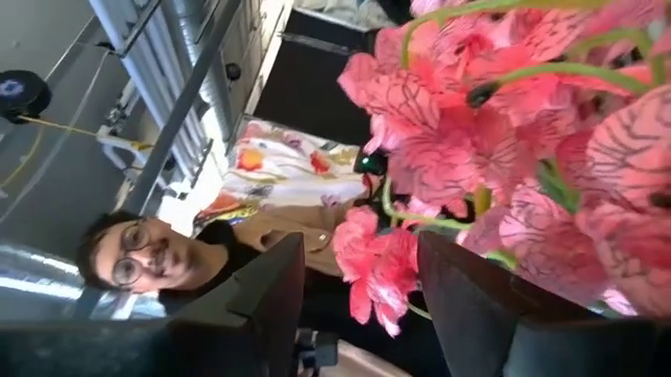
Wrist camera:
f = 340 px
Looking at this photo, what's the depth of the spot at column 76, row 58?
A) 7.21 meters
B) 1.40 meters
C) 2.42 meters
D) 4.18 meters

C) 2.42 meters

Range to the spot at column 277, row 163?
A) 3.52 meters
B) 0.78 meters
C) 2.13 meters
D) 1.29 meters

C) 2.13 meters

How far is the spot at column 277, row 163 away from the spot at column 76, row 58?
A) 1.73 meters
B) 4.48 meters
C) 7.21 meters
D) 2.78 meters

A) 1.73 meters

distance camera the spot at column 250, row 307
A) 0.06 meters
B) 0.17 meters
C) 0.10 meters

A) 0.06 meters

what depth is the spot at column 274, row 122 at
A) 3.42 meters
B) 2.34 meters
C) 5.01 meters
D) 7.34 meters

B) 2.34 meters

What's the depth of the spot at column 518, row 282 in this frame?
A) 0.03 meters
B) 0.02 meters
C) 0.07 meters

C) 0.07 meters

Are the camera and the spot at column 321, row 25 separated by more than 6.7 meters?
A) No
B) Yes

A) No

